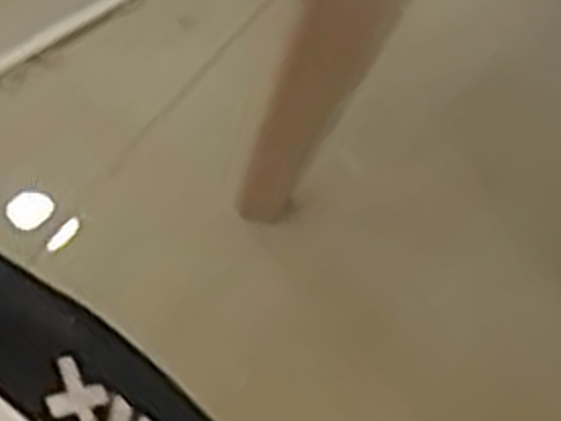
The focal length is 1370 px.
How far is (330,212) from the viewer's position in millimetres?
825

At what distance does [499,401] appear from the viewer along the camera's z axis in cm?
74.0

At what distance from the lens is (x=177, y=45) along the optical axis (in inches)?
35.21

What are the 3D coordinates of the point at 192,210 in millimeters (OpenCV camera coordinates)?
(-52, 0, 834)

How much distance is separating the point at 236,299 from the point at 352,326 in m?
0.069

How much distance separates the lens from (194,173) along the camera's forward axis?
32.71 inches

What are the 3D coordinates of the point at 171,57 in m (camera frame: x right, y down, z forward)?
(-0.069, -0.098, 0.892)

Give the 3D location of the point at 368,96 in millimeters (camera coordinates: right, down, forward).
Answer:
(56, -73, 872)

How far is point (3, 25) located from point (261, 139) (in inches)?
9.75

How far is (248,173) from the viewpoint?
31.31 inches

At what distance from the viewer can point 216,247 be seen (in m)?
0.821

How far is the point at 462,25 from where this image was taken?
878mm

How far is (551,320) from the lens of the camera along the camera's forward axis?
2.515 feet

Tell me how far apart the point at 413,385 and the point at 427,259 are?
0.269ft

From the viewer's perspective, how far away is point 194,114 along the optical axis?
82.9 cm
